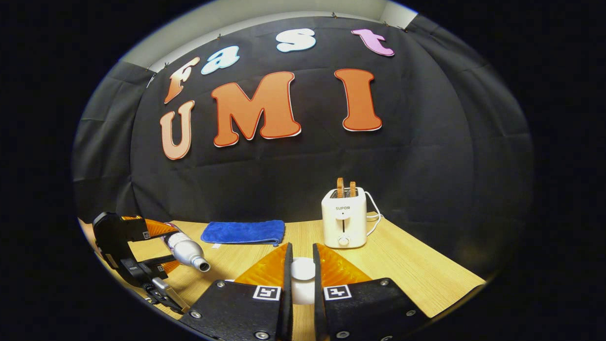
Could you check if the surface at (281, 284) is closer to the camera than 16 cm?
Yep.
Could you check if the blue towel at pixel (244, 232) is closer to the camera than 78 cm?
Yep.
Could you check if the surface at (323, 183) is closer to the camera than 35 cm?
Nope.
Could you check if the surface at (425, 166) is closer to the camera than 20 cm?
Nope.
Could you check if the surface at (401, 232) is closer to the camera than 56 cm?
Yep.
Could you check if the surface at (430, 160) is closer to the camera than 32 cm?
Nope.
